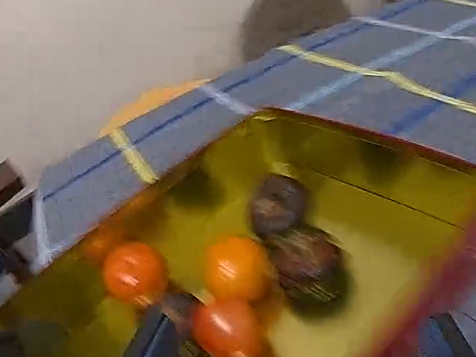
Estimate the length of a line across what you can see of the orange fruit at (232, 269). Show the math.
Actual size: about 3.4 cm
Endpoints: (204, 269), (270, 269)
Apparent size = 270 - 204 = 66 px
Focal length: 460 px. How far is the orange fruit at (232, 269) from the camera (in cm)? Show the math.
Depth = focal length * actual size / apparent size = 460 * 3.4 / 66 = 23.7 cm
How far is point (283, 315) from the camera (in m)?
0.228
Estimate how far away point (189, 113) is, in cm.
44.8
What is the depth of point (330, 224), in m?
0.269
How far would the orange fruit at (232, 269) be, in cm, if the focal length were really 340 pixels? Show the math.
Depth = focal length * actual size / apparent size = 340 * 3.4 / 66 = 17.5 cm
